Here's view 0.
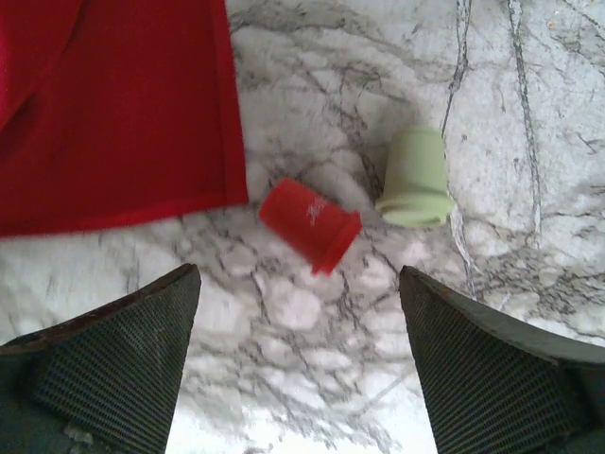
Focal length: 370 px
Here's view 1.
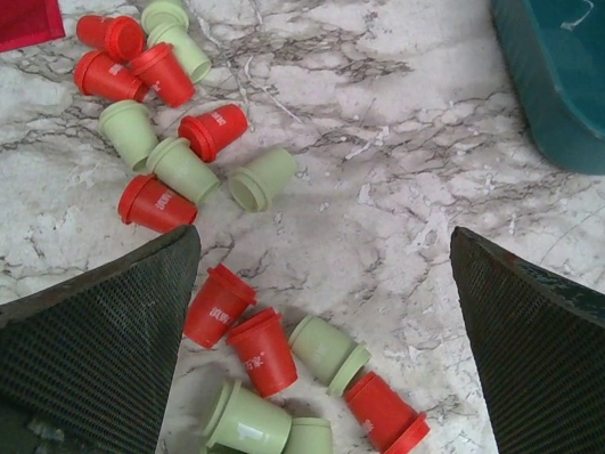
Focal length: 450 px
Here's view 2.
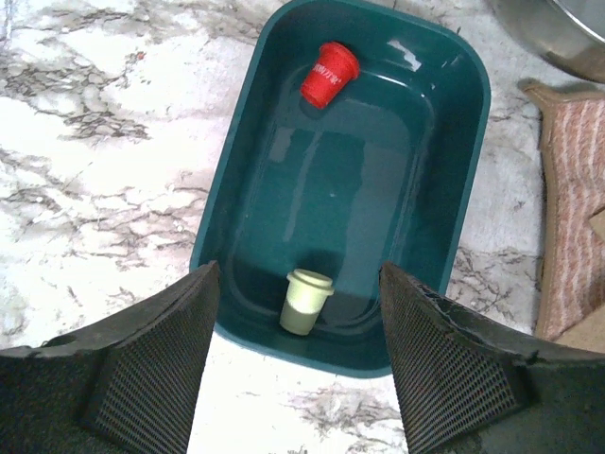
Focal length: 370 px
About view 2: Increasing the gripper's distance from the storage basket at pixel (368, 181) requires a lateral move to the left.
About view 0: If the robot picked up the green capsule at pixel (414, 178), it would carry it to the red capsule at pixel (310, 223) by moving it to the left in the frame.
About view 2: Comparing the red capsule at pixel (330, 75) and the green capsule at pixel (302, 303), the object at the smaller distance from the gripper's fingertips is the green capsule.
